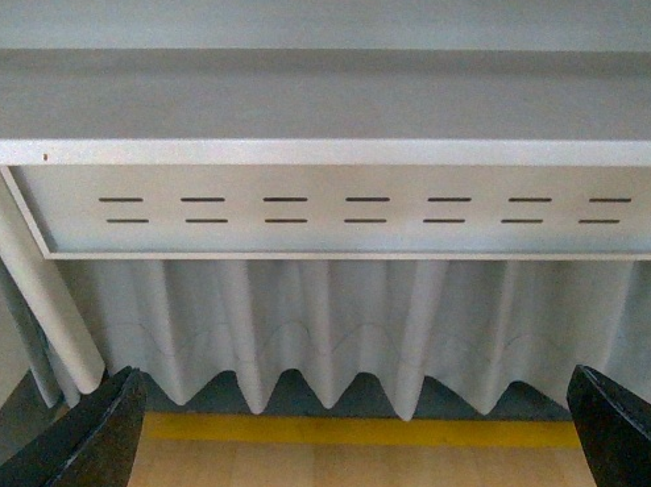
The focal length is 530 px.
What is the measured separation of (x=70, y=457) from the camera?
0.233ft

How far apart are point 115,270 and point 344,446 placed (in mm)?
413

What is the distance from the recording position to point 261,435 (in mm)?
772

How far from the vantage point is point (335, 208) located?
0.589 m

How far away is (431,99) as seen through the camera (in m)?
0.449

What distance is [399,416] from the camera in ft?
2.635

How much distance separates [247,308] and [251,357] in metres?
0.080

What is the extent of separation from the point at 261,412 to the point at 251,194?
14.54 inches

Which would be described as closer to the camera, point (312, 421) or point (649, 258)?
point (649, 258)

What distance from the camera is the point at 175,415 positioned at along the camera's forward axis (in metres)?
0.786

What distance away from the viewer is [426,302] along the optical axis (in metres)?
0.683

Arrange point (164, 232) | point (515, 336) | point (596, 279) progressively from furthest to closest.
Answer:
1. point (515, 336)
2. point (596, 279)
3. point (164, 232)

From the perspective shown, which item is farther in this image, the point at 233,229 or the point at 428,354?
the point at 428,354

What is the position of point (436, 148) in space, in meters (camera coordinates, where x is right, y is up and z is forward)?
(0.080, 0.069, 0.386)

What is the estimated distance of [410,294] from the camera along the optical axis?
27.22 inches

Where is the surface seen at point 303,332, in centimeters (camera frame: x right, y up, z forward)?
(-3.1, -12.6, 74.0)

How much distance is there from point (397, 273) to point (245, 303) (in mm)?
199

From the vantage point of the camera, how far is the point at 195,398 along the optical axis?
2.711 ft

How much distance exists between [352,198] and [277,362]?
12.26 inches

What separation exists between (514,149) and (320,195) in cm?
23.1

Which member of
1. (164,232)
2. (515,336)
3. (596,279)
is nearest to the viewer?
(164,232)

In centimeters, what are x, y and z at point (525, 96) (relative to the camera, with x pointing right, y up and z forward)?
(17.1, 12.6, 46.1)

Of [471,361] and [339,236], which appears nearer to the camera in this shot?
[339,236]
